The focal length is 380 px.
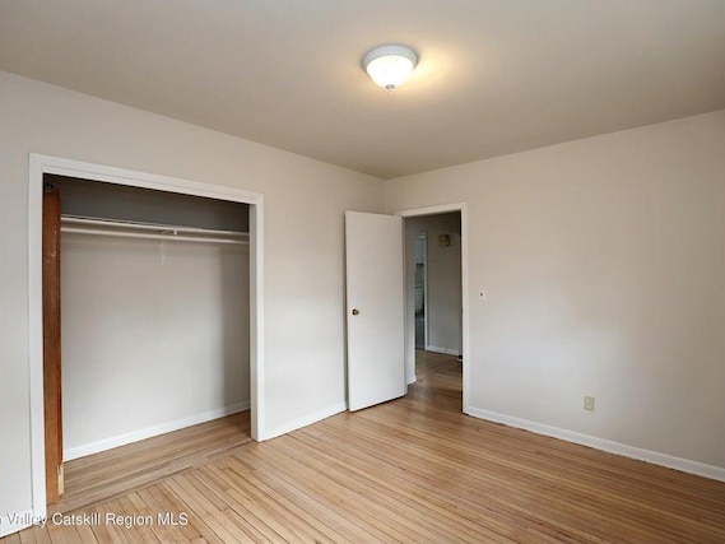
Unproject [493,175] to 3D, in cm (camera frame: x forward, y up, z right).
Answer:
(353, 89, 121)

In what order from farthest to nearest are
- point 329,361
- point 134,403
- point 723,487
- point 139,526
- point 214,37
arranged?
point 329,361 → point 134,403 → point 723,487 → point 139,526 → point 214,37

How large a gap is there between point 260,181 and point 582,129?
98.6 inches

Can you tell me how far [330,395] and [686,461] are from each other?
2.73 metres

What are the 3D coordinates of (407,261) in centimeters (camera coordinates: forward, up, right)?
(476, 13, 55)

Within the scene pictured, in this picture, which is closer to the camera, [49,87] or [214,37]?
[214,37]

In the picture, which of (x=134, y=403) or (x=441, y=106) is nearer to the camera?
(x=441, y=106)

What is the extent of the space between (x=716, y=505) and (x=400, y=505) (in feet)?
6.02

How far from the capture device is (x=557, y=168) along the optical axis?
3171 mm

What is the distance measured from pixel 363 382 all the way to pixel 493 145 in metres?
2.51

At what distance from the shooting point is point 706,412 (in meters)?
2.56

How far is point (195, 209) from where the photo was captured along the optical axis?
137 inches

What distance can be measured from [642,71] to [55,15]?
9.16 ft

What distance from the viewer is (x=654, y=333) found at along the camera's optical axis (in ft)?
8.99

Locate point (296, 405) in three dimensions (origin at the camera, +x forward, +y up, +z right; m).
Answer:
(3.36, -1.19, -0.59)

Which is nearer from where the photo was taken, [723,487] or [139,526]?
[139,526]

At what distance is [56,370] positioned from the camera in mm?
2260

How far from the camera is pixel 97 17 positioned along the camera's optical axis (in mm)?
1553

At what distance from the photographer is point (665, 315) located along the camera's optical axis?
270 cm

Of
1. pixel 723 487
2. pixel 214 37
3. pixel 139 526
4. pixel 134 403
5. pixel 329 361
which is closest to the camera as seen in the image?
pixel 214 37

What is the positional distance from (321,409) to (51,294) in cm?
231

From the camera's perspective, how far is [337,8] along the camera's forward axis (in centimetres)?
151

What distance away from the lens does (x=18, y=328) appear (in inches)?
78.7
